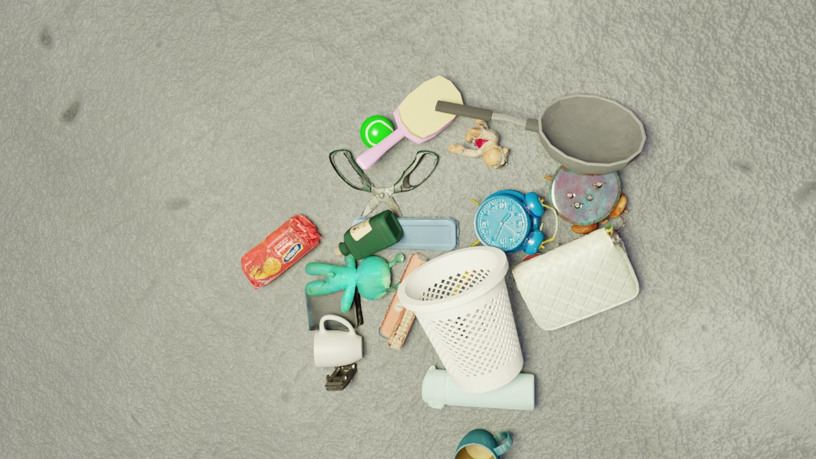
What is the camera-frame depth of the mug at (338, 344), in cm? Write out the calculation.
Opposite edges: (336, 315), (336, 367)
Physical size across the view ≈ 10.2 cm
Size in the image = 367 - 315 = 52 px
Focal length ≈ 580 px
Depth = focal length × physical size / size in the image = 580 × 10.2 / 52 = 113.8 cm
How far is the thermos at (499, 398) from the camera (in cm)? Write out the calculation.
Opposite edges: (421, 387), (534, 388)
Physical size across the view ≈ 21.0 cm
Size in the image = √((534 - 421)² + (388 - 387)²) = 113 px
Depth = focal length × physical size / size in the image = 580 × 21.0 / 113 = 107.8 cm
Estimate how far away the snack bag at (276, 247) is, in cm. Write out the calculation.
Opposite edges: (247, 278), (315, 224)
Physical size across the view ≈ 17.3 cm
Size in the image = √((315 - 247)² + (278 - 224)²) = 87 px
Depth = focal length × physical size / size in the image = 580 × 17.3 / 87 = 115.3 cm
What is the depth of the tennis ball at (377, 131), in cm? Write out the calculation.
Opposite edges: (361, 140), (389, 119)
Physical size across the view ≈ 6.7 cm
Size in the image = √((389 - 361)² + (140 - 119)²) = 35 px
Depth = focal length × physical size / size in the image = 580 × 6.7 / 35 = 111.0 cm
